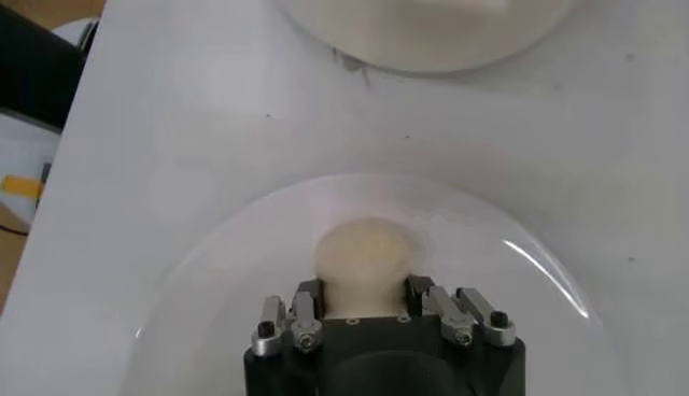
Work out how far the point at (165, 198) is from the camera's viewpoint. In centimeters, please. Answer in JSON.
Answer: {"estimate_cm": 26.3}
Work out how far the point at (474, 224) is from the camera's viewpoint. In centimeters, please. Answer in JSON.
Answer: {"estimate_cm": 25.1}
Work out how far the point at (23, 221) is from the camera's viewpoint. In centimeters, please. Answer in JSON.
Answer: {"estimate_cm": 76.4}
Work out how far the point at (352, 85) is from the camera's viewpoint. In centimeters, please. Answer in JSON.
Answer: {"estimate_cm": 28.7}
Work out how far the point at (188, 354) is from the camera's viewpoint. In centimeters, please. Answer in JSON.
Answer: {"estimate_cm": 23.5}
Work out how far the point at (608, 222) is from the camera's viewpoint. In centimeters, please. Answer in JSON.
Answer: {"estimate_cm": 27.0}
